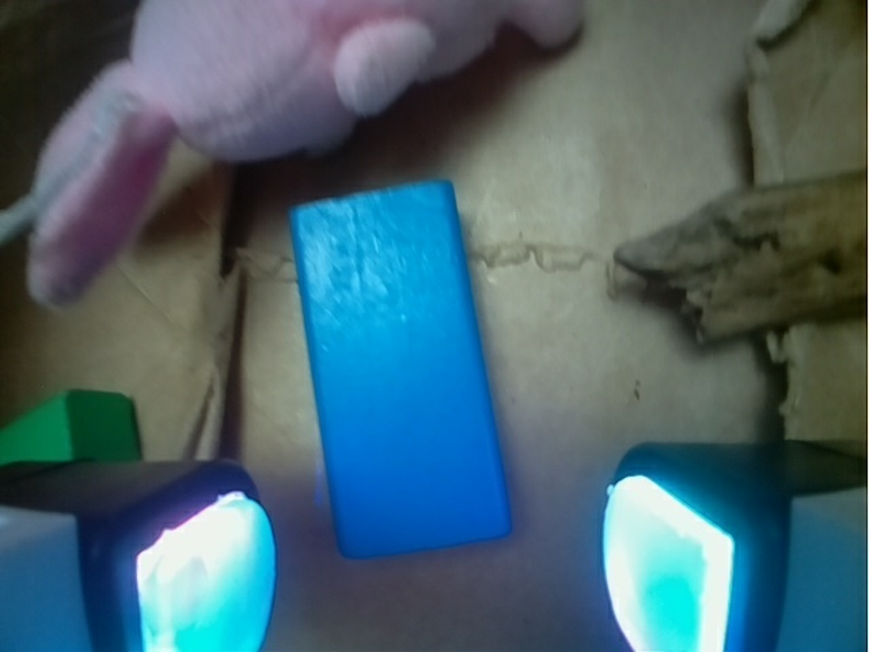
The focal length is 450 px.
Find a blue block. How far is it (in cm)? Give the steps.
Position in the image: (414, 469)
Edge pixels: (368, 193), (427, 548)
Apparent size = √((427 − 368)² + (548 − 193)²) = 360 px
Actual size ≈ 6.0 cm
Depth = focal length × actual size ÷ apparent size = 450 × 6.0 ÷ 360 = 7.5 cm
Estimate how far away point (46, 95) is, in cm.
10.8
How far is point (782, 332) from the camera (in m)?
0.072
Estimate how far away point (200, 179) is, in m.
0.095
